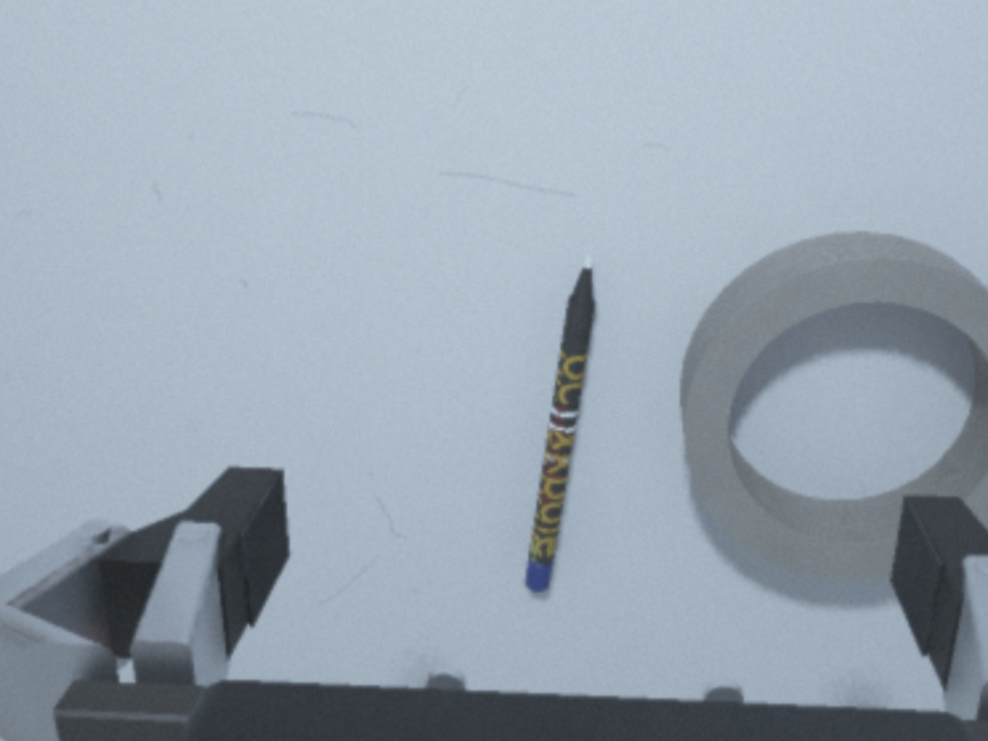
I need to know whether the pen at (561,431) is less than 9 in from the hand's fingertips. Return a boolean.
True
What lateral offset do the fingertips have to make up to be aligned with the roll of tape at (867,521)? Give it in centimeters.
Roughly 8.1 cm to the right.
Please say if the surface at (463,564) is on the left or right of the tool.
Left, I think.
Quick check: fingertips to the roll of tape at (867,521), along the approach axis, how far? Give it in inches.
The roll of tape at (867,521) is 4.2 in ahead.
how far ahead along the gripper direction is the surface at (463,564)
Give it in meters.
Approx. 0.120 m.
